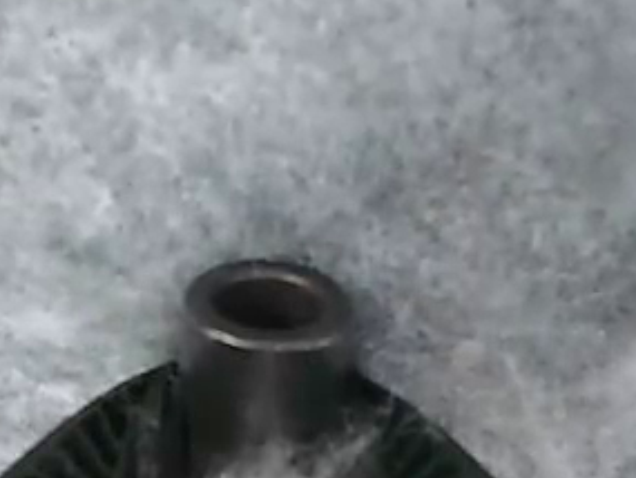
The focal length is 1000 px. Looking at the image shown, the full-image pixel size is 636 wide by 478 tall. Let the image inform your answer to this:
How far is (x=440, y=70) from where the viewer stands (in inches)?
4.04

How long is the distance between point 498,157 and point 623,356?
1.15 inches

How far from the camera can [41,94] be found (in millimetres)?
106

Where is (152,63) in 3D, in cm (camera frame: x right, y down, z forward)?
(-1.7, -1.8, 10.4)

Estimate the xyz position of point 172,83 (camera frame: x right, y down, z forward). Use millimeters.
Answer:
(-15, -16, 105)

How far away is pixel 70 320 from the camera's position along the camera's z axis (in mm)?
118

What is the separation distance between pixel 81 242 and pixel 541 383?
5.6cm

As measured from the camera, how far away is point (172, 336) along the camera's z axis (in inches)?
4.66

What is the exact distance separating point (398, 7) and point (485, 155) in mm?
18

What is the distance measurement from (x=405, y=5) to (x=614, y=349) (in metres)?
0.047

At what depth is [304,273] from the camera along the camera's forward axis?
111mm

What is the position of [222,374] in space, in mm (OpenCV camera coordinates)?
(-10, 14, 102)

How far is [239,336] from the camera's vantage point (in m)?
0.100

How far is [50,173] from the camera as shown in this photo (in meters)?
0.110

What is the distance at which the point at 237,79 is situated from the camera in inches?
4.10

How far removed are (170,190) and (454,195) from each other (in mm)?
31

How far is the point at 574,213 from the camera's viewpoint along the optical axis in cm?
10.9

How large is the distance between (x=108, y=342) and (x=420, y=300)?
37 millimetres
